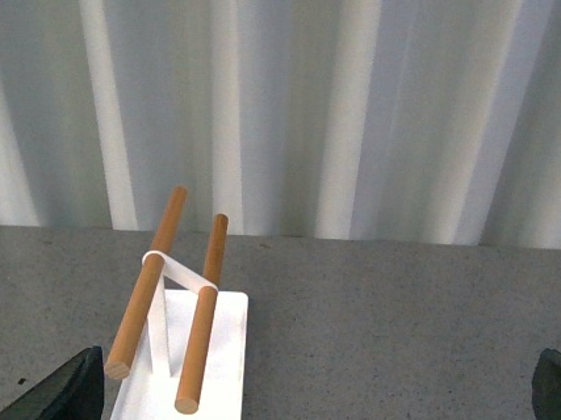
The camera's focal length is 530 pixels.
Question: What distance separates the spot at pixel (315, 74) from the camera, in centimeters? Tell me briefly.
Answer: The depth of the spot at pixel (315, 74) is 62.5 cm.

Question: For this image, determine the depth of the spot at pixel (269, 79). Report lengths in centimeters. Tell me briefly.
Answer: Along the camera's viewing axis, the spot at pixel (269, 79) is 61.5 cm out.

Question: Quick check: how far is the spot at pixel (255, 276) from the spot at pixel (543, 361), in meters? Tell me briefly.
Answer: The distance from the spot at pixel (255, 276) to the spot at pixel (543, 361) is 0.534 m.

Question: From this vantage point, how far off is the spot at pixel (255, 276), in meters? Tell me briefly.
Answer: Relative to the camera, the spot at pixel (255, 276) sits at a depth of 0.623 m.

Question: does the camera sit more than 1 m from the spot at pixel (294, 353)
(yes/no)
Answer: no

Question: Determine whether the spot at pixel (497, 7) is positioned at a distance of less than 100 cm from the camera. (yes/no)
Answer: yes

